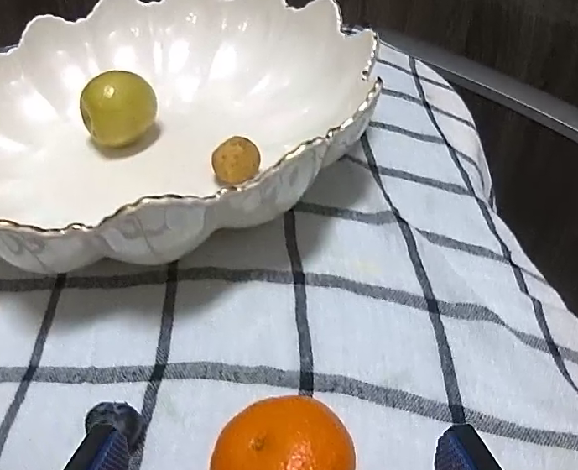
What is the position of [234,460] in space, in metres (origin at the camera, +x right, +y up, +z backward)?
(-0.016, -0.067, -0.144)

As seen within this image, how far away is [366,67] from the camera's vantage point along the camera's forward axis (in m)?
0.27

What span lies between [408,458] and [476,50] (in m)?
0.48

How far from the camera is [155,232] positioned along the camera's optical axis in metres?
0.19

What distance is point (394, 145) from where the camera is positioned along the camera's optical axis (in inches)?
12.34

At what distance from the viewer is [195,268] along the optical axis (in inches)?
9.60

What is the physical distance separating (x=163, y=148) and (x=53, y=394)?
168 mm

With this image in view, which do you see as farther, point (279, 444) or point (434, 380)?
point (434, 380)

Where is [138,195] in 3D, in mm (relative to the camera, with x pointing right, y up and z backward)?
(-82, 22, -276)

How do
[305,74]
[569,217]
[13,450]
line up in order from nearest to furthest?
1. [13,450]
2. [305,74]
3. [569,217]

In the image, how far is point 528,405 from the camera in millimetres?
179

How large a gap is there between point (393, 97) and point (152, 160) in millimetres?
174

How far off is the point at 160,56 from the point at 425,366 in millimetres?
299

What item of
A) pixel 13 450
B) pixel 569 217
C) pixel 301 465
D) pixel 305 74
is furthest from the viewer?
pixel 569 217

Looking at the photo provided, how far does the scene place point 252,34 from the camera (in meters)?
0.35

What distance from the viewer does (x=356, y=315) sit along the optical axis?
0.715 feet

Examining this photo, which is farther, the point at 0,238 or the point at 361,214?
the point at 361,214

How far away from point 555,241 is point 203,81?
17.74 inches

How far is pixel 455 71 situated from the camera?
55.4cm

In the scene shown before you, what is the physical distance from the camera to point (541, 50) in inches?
18.44

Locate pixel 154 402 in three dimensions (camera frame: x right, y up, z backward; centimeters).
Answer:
(-5.3, -6.5, -19.1)

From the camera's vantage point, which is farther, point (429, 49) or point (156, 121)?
point (429, 49)

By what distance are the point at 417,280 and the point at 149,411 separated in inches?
5.13
